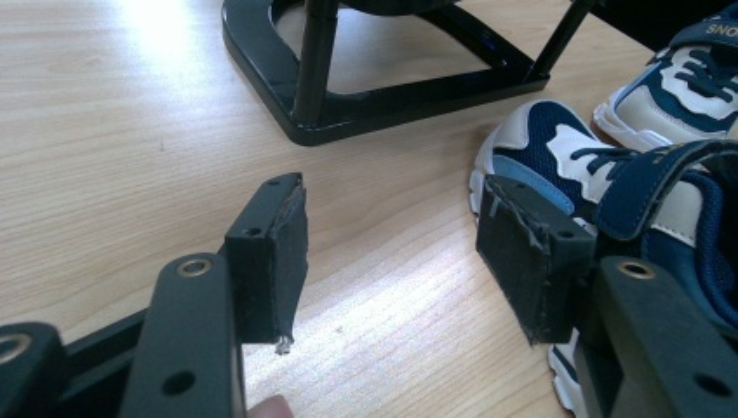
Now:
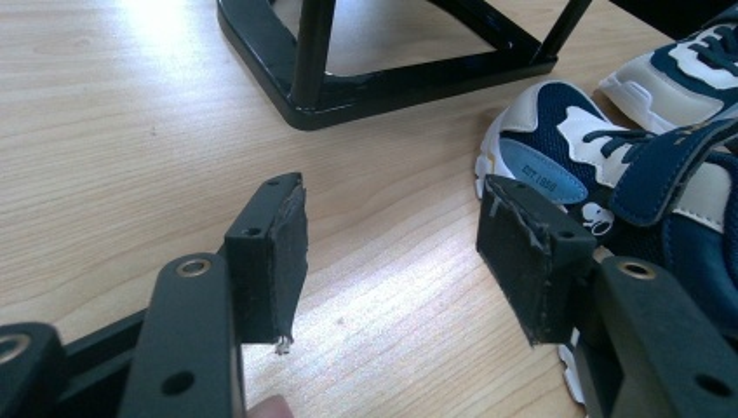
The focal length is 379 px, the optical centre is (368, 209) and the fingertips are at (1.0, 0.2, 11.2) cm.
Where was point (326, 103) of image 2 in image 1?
[326, 120]
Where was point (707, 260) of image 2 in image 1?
[681, 273]
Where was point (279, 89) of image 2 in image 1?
[281, 106]
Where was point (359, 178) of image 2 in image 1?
[358, 192]
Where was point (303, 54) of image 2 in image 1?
[305, 72]
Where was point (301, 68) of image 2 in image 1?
[304, 86]
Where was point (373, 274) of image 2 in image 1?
[371, 284]
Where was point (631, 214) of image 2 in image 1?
[613, 229]
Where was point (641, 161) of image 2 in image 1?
[623, 178]
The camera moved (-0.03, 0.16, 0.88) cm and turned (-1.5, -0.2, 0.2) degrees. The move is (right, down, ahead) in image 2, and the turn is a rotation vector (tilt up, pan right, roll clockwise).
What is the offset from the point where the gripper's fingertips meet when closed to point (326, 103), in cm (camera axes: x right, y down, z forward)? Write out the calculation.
Same point in image 1: (326, 120)
Lens distortion: small
Corrected for the turn = (326, 120) rotated by (1.5, 0.2, -0.2) degrees = (327, 110)
Shift in y = 110 - 103 = 7 px, too small to triangulate
Depth by eye: about 22.3 cm
Right of the camera = (x - centre x) * depth / focal length = (326 - 368) * 22.3 / 379 = -2.5 cm
Down from the camera = (y - centre y) * depth / focal length = (103 - 209) * 22.3 / 379 = -6.2 cm
Offset = (right, down, depth) - fingertips = (-2.5, -6.2, 22.3) - (1.0, 0.2, 11.2) = (-3.5, -6.4, 11.1) cm
Between the fingers? no
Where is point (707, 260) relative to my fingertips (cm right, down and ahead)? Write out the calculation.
Same point in image 1: (681, 273)
Lens distortion: small
Corrected for the turn = (681, 273) rotated by (1.5, 0.2, -0.2) degrees = (682, 262)
Shift in x = 682 - 707 = -25 px
Pixels from centre = 682 - 368 = 314 px
Depth = (focal length * move right - pixels from centre * move ahead) / shift = (379 * (-0.03) - 314 * 0.88) / (-25) = (-11.37 - 276.32) / (-25) = -287.69 / (-25) = 11.5 cm
Right of the camera = (x - centre x) * depth / focal length = (707 - 368) * 11.5 / 379 = 10.3 cm
Down from the camera = (y - centre y) * depth / focal length = (260 - 209) * 11.5 / 379 = 1.5 cm
Offset = (right, down, depth) - fingertips = (10.3, 1.5, 11.5) - (1.0, 0.2, 11.2) = (9.3, 1.3, 0.3) cm
Between the fingers? no
